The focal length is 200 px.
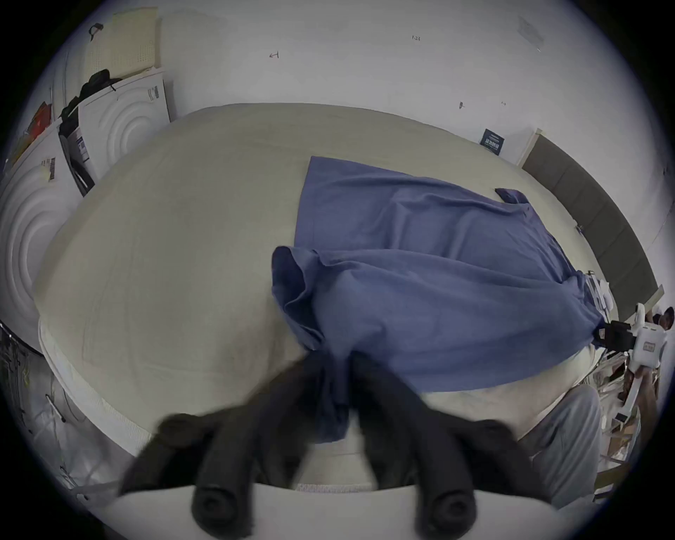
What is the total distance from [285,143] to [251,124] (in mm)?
235

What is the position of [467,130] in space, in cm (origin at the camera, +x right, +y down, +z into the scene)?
(74.1, -80.7, 79.7)

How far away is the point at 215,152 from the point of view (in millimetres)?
320

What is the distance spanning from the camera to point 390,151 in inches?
15.22

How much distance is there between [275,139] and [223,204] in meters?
0.242

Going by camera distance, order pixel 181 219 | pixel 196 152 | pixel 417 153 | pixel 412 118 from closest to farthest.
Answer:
pixel 181 219
pixel 196 152
pixel 417 153
pixel 412 118

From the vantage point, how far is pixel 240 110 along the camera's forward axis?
1.978 feet

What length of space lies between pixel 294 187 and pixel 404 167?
0.737ft

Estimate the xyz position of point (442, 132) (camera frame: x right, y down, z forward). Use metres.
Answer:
(0.500, -0.662, 0.718)

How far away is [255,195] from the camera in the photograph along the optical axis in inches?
9.65

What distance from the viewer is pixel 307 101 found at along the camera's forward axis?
29.40 inches

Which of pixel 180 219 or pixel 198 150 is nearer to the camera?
pixel 180 219

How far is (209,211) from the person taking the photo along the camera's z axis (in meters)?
0.221

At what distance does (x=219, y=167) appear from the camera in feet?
0.932

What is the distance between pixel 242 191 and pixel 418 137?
0.595 m

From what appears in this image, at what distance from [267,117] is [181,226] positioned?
1.735ft

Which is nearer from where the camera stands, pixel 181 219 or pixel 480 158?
pixel 181 219

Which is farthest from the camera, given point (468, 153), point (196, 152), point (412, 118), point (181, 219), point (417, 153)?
point (412, 118)

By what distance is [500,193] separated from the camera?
37.1 cm

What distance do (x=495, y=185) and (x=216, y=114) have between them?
1072 millimetres

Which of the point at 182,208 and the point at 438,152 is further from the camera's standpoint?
the point at 438,152

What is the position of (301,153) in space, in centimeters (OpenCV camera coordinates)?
(-6.9, -21.9, 32.7)

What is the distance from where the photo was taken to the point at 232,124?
44.9 centimetres
